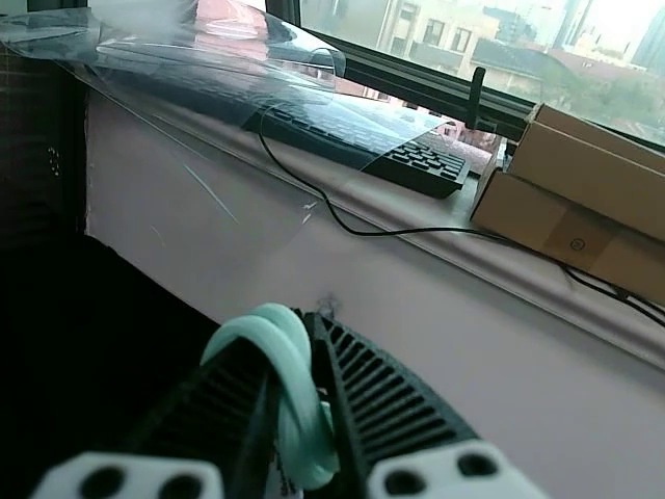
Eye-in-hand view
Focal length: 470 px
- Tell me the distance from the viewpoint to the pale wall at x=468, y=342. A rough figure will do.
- About 44 cm
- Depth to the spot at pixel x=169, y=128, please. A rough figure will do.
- About 51 cm
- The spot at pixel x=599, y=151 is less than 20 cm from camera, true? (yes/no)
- No
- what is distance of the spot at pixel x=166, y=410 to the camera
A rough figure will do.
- About 9 cm
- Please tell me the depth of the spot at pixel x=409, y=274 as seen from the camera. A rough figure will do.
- About 44 cm
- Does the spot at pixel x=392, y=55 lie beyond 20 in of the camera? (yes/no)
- Yes
